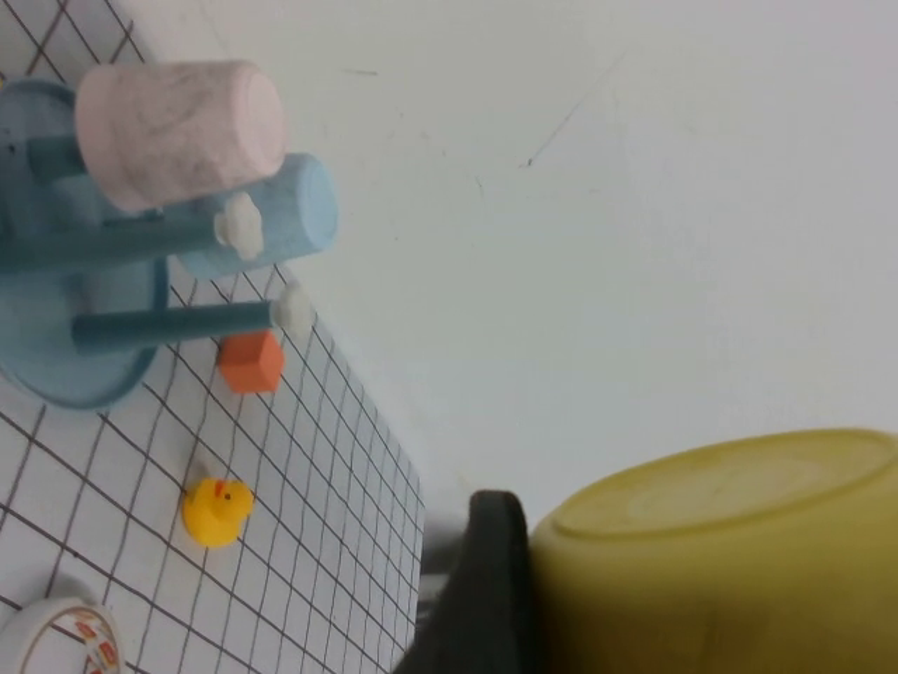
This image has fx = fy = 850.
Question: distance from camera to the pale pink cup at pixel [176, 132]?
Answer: 43.8 cm

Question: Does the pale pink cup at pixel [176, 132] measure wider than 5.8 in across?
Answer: no

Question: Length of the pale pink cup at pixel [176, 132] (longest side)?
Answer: 10.6 cm

